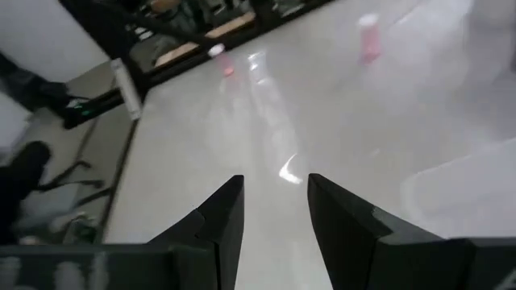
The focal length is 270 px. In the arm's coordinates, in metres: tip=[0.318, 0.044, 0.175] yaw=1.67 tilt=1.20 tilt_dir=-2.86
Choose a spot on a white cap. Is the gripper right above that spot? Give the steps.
White cap: at (368, 20)
Going straight down, the gripper lands: below the picture
Offset right in the picture ≈ 0.118 m
Offset up in the picture ≈ 0.334 m
Picture right, in the arm's axes = (cos(yaw), sin(yaw)) = (cos(1.67), sin(1.67)) = (-0.099, 0.995)
Picture up, in the arm's axes = (-sin(yaw), cos(yaw)) = (-0.995, -0.099)
Move = offset right · picture right + offset up · picture up = 0.118 · (-0.099, 0.995) + 0.334 · (-0.995, -0.099) = (-0.344, 0.084) m
New position = tip + move = (0.318, 0.044) + (-0.344, 0.084) = (-0.026, 0.128) m
Length of the move = √((-0.344)² + 0.084²) = 0.354 m
Lined up (within 0.02 m)? 0.354 ≥ 0.02, so no
